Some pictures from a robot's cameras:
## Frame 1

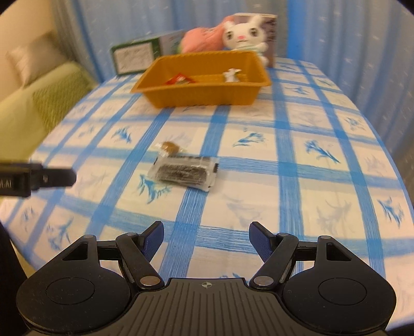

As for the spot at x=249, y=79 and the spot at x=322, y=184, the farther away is the spot at x=249, y=79.
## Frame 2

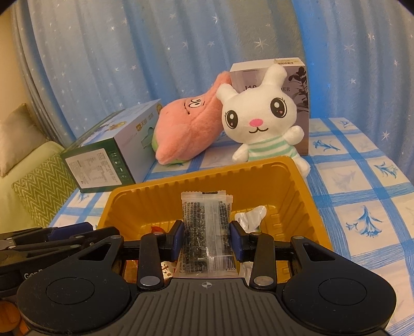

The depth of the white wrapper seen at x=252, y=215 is 23.0 centimetres.
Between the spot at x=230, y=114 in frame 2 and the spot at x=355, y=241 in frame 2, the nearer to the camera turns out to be the spot at x=355, y=241 in frame 2.
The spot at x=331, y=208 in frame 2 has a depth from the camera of 23.8 centimetres.
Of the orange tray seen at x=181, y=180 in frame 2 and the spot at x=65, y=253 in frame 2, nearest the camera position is the spot at x=65, y=253 in frame 2.
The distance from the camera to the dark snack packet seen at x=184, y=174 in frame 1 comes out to 23.6 centimetres.
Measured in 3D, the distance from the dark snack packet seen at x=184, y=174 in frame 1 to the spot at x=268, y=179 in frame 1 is 10.9 centimetres.
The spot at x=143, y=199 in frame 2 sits 27.5 centimetres from the camera.
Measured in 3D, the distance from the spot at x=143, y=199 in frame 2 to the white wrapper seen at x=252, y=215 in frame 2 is 15.6 centimetres.
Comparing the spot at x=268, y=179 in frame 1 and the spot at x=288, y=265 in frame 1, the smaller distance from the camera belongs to the spot at x=288, y=265 in frame 1.
